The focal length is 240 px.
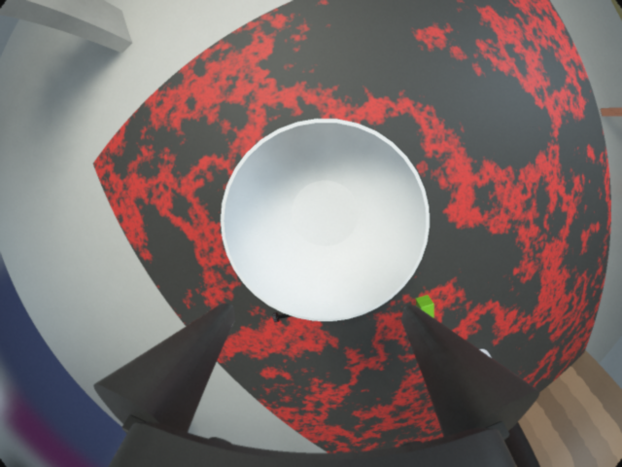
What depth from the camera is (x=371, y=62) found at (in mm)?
226

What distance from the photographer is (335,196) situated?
0.894 feet

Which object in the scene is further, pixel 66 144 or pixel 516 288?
pixel 66 144

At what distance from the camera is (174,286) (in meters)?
0.328

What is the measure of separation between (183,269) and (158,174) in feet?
0.465

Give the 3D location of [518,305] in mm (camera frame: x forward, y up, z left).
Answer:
(310, -132, -385)

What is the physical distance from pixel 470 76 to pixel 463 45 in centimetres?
4.9

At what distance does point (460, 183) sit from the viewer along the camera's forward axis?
26.1 cm

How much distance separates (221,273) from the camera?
1.035ft

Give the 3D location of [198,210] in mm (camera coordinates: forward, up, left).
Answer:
(290, 30, 148)

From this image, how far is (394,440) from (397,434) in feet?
0.132

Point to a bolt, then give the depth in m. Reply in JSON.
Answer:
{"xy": [279, 317], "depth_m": 0.319}

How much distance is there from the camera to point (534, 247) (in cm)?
27.8

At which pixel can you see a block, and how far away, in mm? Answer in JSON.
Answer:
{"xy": [425, 305], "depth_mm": 289}

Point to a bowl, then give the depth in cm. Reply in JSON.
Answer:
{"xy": [325, 220], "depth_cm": 28.2}

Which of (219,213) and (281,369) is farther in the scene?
(281,369)

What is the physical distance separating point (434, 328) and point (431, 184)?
0.235 meters

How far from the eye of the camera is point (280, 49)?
0.226 meters

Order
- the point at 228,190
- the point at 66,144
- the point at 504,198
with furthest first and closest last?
1. the point at 66,144
2. the point at 504,198
3. the point at 228,190

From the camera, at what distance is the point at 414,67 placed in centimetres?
22.3
